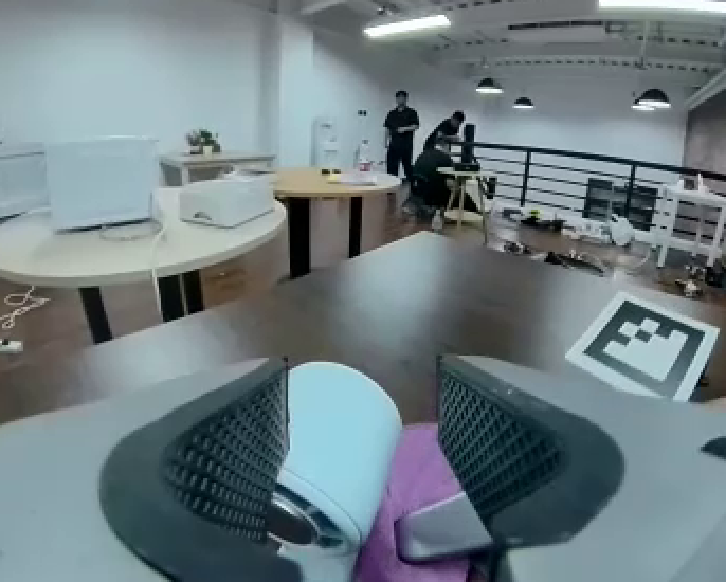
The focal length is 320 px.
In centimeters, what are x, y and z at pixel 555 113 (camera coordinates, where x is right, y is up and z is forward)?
(319.6, 272.6, 422.0)

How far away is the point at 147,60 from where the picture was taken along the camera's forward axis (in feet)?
7.360

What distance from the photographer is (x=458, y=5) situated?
10.261 feet

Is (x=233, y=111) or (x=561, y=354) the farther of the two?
(x=233, y=111)

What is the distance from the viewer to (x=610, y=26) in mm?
2587

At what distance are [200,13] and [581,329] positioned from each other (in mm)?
4016

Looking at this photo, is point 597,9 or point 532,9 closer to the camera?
point 597,9

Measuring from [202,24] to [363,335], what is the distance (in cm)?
382.1

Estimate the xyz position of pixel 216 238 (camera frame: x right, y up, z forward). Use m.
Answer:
(-0.364, 0.120, 0.755)

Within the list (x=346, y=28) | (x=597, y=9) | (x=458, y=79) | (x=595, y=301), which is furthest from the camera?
(x=458, y=79)

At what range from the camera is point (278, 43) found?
296.8 centimetres

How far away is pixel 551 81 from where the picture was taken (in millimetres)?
4002

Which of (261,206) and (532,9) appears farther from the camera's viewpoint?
(532,9)

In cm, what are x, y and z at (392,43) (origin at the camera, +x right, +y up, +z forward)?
(50.4, 394.0, 415.9)

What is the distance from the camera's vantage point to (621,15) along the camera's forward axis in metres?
2.167

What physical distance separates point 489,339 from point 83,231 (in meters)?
0.995

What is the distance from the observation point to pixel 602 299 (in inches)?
21.33

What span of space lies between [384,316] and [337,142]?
430.0 centimetres

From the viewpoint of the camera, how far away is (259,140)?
11.716 feet

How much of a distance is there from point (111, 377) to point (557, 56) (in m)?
5.893

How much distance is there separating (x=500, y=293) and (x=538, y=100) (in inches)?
214.18

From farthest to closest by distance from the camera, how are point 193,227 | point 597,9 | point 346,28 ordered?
point 346,28, point 597,9, point 193,227

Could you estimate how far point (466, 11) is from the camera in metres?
3.165
